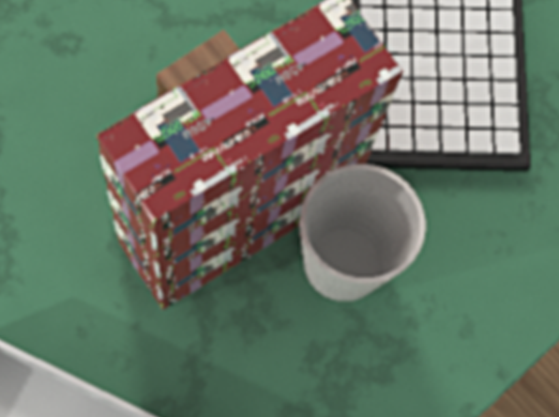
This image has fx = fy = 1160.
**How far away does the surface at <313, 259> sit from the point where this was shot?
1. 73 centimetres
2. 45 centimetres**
1.

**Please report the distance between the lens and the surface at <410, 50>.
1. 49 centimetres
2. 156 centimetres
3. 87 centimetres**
3.

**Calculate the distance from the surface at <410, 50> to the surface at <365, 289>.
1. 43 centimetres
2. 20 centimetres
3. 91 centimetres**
2.

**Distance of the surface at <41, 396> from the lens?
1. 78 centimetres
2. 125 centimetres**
1.

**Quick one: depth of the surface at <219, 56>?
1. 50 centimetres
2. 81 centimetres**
2.

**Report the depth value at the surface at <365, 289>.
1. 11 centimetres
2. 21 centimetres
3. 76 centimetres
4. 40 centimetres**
3.

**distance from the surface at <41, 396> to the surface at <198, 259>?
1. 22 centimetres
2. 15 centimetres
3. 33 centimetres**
2.

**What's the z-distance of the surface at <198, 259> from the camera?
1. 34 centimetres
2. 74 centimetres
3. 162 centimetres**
2.

